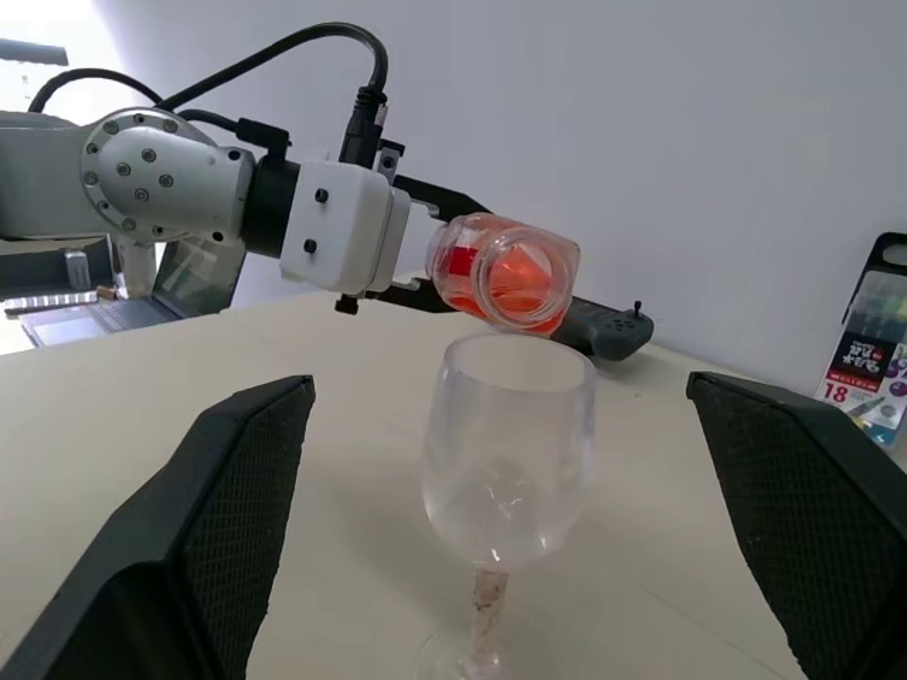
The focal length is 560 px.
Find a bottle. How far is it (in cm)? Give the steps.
Pixel: (502, 269)
Edges: (429, 249), (572, 293)
Apparent span = √((572 - 429)² + (293 - 249)²) = 150 px
True span ≈ 6.9 cm
Depth = focal length × true span / apparent span = 560 × 6.9 / 150 = 25.8 cm
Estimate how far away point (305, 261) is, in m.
0.234
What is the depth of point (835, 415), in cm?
7.5
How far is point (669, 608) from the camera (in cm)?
31.4
